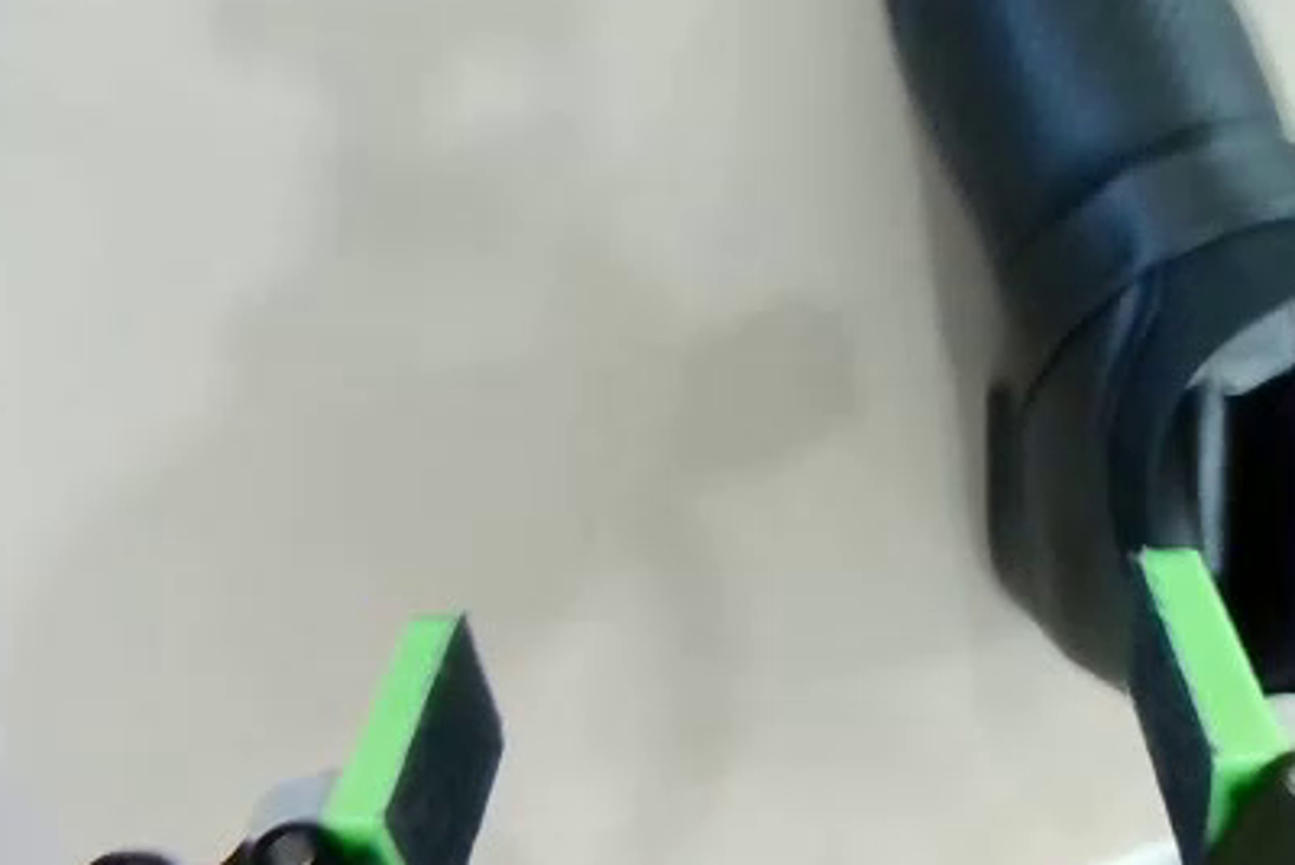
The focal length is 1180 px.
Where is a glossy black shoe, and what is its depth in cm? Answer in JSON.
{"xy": [1160, 228], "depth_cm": 23.4}
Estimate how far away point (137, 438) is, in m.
0.239
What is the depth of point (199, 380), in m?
0.243
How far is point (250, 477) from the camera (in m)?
0.249
